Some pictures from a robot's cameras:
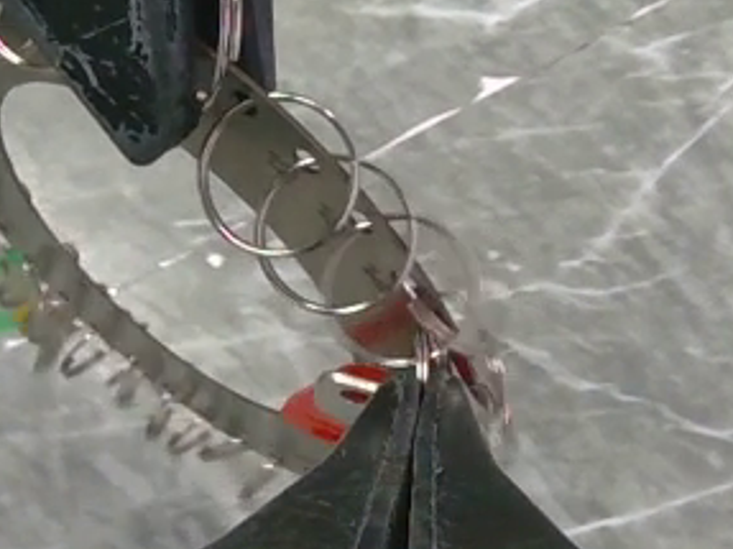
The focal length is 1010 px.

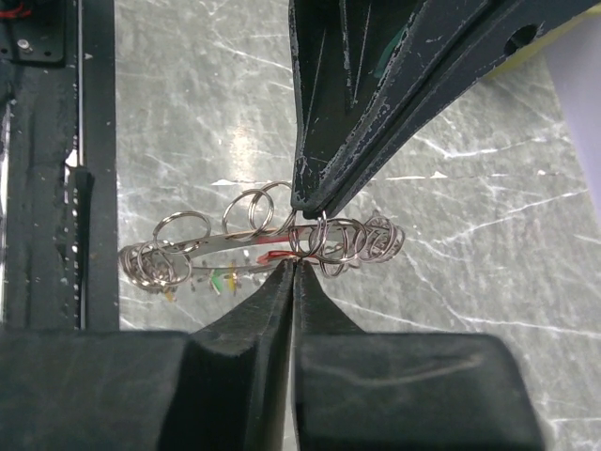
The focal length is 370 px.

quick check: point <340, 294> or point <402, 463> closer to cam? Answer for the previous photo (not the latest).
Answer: point <402, 463>
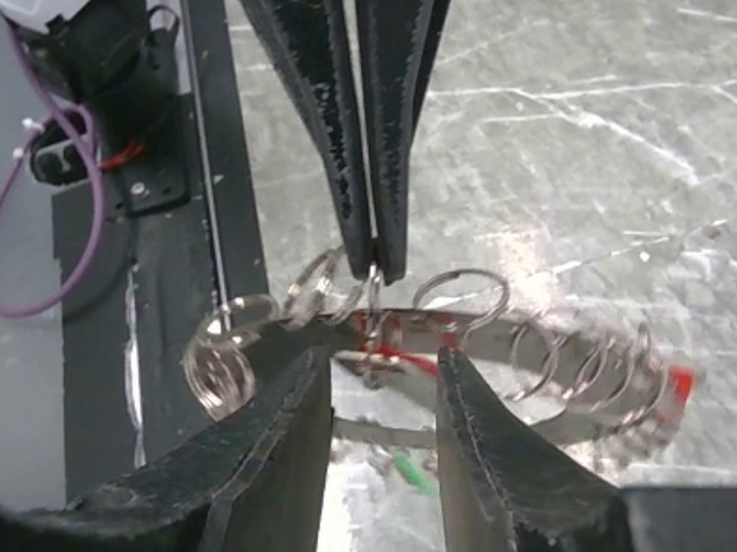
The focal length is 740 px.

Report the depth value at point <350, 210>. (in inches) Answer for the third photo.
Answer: 5.7
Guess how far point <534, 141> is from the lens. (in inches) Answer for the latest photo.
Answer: 21.4
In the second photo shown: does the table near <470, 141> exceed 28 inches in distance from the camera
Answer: no
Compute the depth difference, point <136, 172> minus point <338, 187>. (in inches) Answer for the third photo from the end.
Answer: 11.4
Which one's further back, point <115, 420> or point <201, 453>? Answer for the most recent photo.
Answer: point <115, 420>
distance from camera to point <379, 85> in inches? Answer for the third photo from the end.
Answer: 18.6
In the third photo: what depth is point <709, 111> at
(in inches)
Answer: 20.6
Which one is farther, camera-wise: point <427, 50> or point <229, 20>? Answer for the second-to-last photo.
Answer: point <229, 20>
